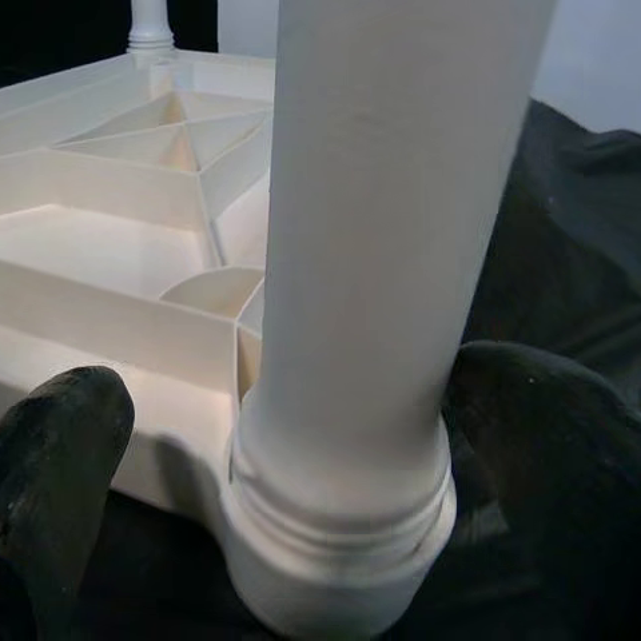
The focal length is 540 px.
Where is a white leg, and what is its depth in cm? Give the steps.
Location: (151, 36)
Edge pixels: (132, 26), (168, 26)
Size in the image = 168 - 132 = 36 px
Actual size ~ 3.4 cm
Distance from the camera = focal length * actual size / size in the image = 540 * 3.4 / 36 = 51.0 cm
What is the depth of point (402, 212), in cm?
6.8
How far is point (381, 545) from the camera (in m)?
0.096
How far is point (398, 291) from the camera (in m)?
0.074
